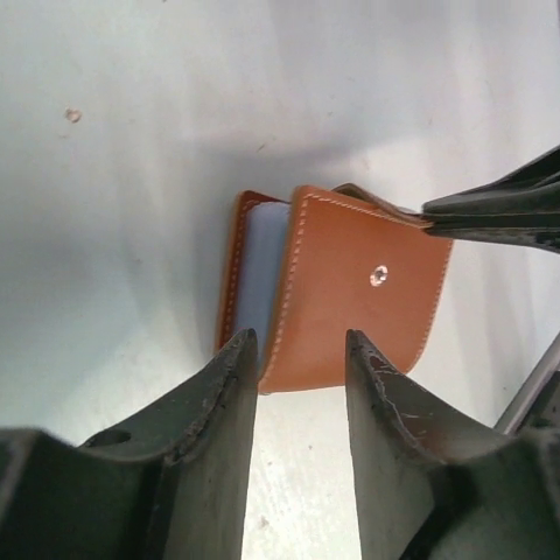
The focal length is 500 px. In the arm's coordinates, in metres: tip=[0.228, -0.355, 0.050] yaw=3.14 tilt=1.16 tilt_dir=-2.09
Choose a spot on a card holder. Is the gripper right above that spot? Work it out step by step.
Card holder: pixel (352, 277)
Going straight down, the gripper lands at: (208, 335)
Offset right in the picture ~ 0.039 m
Offset up in the picture ~ 0.020 m
Picture right, in the arm's axes = (cos(yaw), sin(yaw)) = (cos(3.14), sin(3.14)) = (-1.000, 0.002)
Picture up, in the arm's axes = (-sin(yaw), cos(yaw)) = (-0.002, -1.000)
Move = offset right * picture right + offset up * picture up = 0.039 * (-1.000, 0.002) + 0.020 * (-0.002, -1.000) = (-0.039, -0.020) m
New position = tip + move = (0.228, -0.355) + (-0.039, -0.020) = (0.189, -0.375) m
Length of the move = sqrt((-0.039)**2 + (-0.020)**2) = 0.044 m
Lined up (within 0.02 m)? 0.044 >= 0.02, so no
